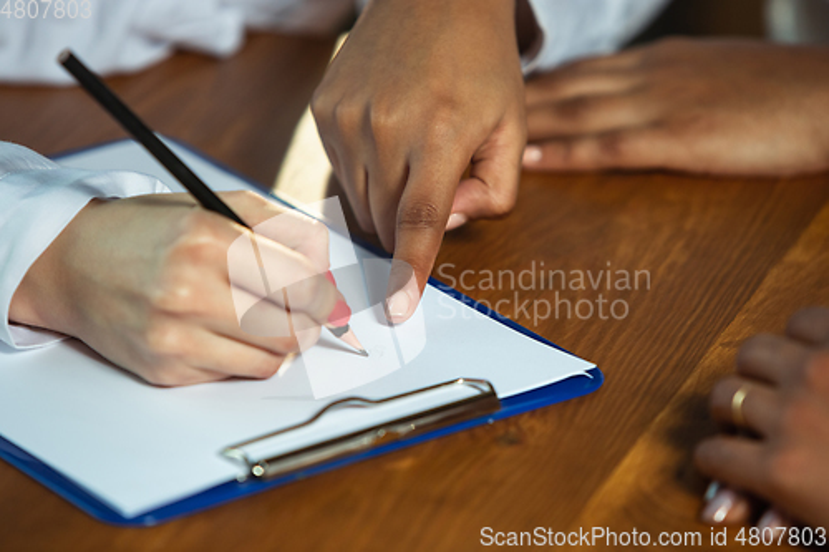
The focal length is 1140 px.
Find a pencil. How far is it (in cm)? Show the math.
Location: (178, 169)
Edges: (62, 53), (367, 355)
Size in pixels = √((367 − 62)² + (355 − 53)²) = 429 px
Real size ≈ 17.3 cm
Depth = focal length × real size / size in pixels = 1140 × 17.3 / 429 = 46.0 cm
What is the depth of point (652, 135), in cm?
66.7
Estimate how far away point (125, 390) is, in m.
0.486
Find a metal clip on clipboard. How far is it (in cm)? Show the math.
Location: (368, 435)
Edges: (223, 455), (494, 395)
Size in pixels = √((494 − 223)² + (455 − 395)²) = 278 px
Real size ≈ 11.1 cm
Depth = focal length × real size / size in pixels = 1140 × 11.1 / 278 = 45.5 cm
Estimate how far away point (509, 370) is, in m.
0.495
